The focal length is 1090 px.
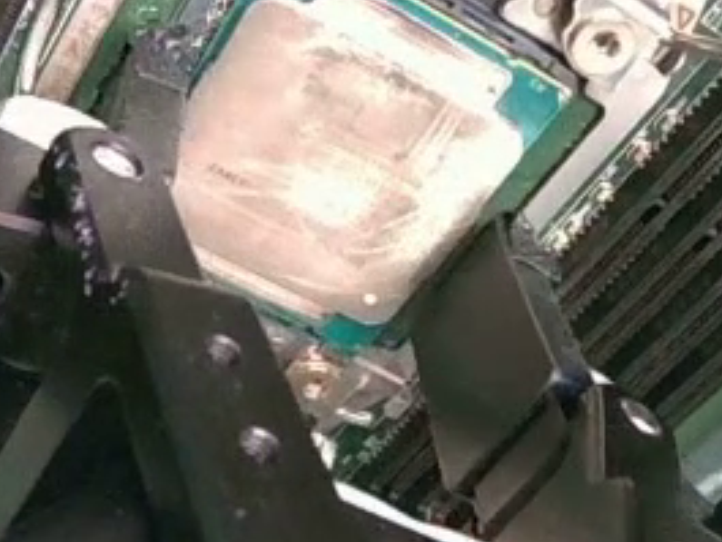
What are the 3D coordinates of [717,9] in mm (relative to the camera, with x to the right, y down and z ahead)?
(47, -35, 148)

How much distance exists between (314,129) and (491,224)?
0.031m

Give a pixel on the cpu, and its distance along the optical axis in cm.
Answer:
(352,156), 14.9 cm

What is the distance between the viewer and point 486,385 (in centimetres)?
13.9

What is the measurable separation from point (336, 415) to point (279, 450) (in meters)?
0.104

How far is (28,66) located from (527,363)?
0.077 metres

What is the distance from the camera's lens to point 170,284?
0.296 feet

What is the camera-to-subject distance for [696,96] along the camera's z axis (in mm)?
156

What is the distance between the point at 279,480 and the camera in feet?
0.250

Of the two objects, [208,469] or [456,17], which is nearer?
[208,469]

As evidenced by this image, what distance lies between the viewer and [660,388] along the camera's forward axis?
18.7 centimetres

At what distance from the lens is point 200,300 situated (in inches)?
3.55

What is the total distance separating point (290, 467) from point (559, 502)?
0.046 metres

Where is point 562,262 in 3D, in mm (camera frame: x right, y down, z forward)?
(31, -1, 171)

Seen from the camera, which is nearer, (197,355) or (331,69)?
(197,355)

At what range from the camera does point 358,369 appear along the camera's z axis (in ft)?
0.580

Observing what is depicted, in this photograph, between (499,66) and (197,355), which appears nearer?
(197,355)

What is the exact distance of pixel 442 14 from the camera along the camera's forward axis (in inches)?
5.58
